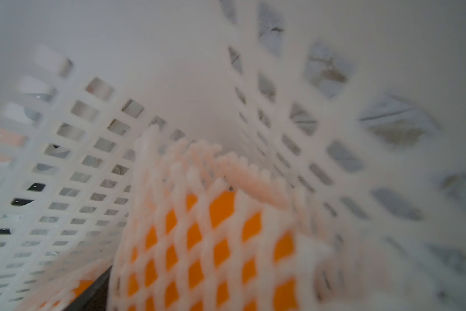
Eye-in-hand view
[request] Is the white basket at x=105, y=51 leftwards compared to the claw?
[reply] yep
